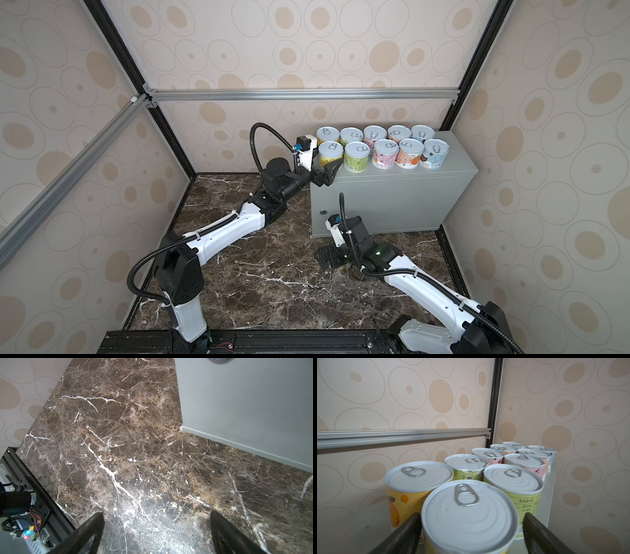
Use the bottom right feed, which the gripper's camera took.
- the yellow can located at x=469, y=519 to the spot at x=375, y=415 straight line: 359mm
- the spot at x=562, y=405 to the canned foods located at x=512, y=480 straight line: 480mm
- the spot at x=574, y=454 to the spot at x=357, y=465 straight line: 726mm
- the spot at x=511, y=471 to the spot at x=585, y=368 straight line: 505mm
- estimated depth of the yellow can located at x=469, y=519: 78mm
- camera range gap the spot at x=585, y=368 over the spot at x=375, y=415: 93mm
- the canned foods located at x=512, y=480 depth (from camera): 140mm
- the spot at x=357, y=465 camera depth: 290mm
